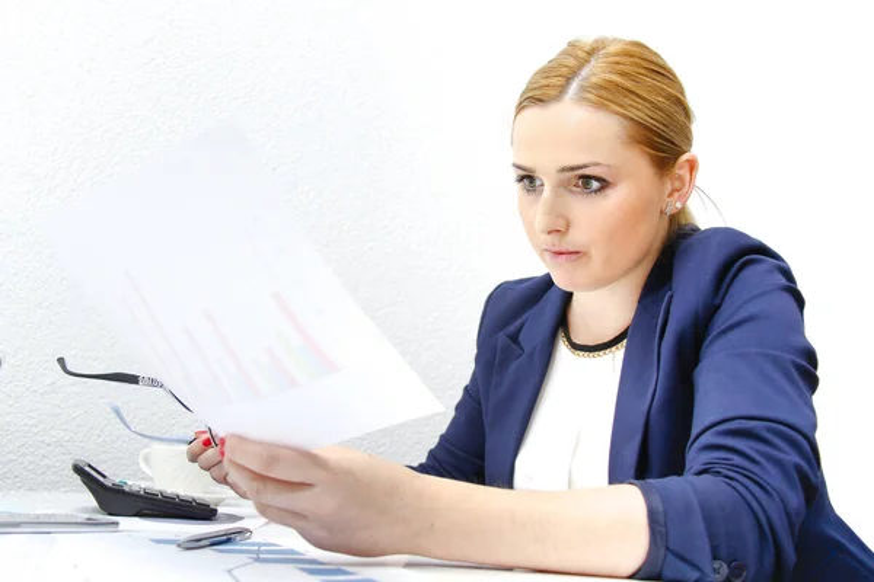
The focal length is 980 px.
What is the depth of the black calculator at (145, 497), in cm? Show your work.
Opposite edges: (71, 468), (216, 515)
Real span ≈ 15.8 cm
Span in pixels = √((216 - 71)² + (515 - 468)²) = 152 px
Depth = focal length · real span / span in pixels = 980 · 15.8 / 152 = 101.9 cm
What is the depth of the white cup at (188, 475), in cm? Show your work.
Opposite edges: (142, 470), (228, 487)
Real span ≈ 10.6 cm
Span in pixels = √((228 - 142)² + (487 - 470)²) = 88 px
Depth = focal length · real span / span in pixels = 980 · 10.6 / 88 = 118.0 cm
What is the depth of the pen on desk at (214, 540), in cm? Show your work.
Opposite edges: (177, 545), (252, 531)
Real span ≈ 6.2 cm
Span in pixels = √((252 - 177)² + (545 - 531)²) = 76 px
Depth = focal length · real span / span in pixels = 980 · 6.2 / 76 = 79.9 cm
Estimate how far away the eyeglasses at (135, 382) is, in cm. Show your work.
Opposite edges: (62, 356), (160, 441)
Real span ≈ 15.9 cm
Span in pixels = √((160 - 62)² + (441 - 356)²) = 130 px
Depth = focal length · real span / span in pixels = 980 · 15.9 / 130 = 119.9 cm
